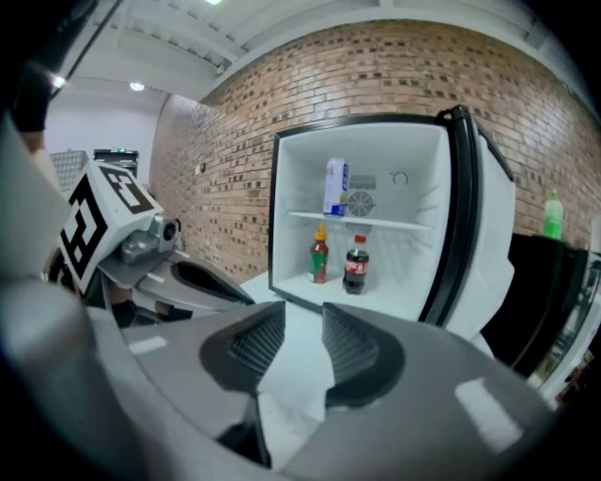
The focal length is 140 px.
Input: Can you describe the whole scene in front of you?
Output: A small white fridge stands open against a brick wall, with a few items on its two levels. A green bottle stands off to the right, and a box with black-and-white square markers is on the left. The dark ridged fingers of a gripper reach in from the bottom of the view.
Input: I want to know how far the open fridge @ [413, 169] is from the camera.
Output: around 0.343 m
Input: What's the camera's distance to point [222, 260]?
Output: around 1.269 m
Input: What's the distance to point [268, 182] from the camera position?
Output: around 0.861 m
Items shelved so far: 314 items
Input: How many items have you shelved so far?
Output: 314 items
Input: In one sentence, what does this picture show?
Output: It shows a gripper facing an open, mostly empty small fridge that holds a few drinks and a sauce bottle, in a room with a brick wall.
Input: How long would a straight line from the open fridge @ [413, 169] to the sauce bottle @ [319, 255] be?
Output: around 0.391 m
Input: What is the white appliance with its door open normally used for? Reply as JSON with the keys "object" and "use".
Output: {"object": "fridge", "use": "keeping food and drinks cold"}
